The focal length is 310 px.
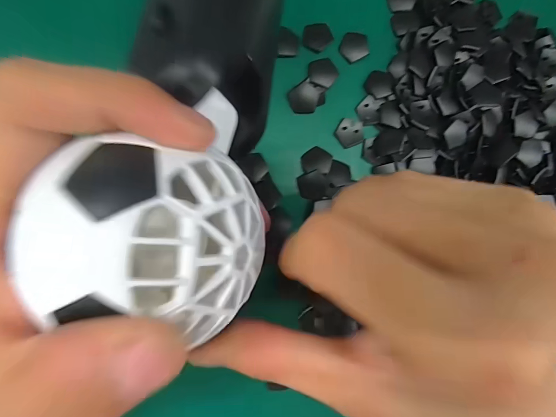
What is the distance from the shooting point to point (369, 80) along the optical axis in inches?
8.17

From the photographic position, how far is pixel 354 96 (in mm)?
206

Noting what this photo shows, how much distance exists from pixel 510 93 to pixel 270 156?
16.6 cm

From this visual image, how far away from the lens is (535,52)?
0.709 feet

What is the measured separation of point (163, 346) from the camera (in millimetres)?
62

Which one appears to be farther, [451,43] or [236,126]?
[451,43]

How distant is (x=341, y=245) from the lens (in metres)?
0.073

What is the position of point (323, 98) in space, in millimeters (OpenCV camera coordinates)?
(30, -72, 202)

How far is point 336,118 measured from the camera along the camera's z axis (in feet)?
0.667

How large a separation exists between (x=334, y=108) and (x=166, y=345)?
0.179 meters

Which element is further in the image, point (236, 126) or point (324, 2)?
point (324, 2)

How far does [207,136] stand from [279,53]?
5.77 inches

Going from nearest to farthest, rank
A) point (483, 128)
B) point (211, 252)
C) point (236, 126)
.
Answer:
point (211, 252), point (236, 126), point (483, 128)

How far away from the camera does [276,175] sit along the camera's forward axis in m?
0.196

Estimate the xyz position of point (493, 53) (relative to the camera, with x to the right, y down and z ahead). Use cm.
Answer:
(14.6, -10.5, 21.1)

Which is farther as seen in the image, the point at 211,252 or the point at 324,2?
the point at 324,2

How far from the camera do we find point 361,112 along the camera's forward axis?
206 millimetres

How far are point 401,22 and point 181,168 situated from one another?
21.0cm

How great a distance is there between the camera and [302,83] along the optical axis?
198mm

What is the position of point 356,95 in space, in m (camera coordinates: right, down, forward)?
(0.052, -0.075, 0.206)

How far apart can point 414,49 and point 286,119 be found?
0.326 ft

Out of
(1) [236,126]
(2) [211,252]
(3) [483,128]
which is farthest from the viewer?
(3) [483,128]

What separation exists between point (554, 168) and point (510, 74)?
69 mm
